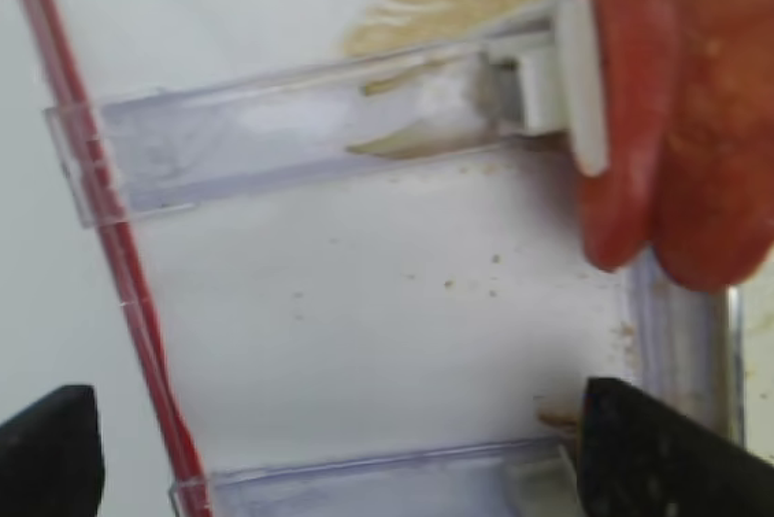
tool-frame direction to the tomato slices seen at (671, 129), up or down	Up.
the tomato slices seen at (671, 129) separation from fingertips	0.111 meters.
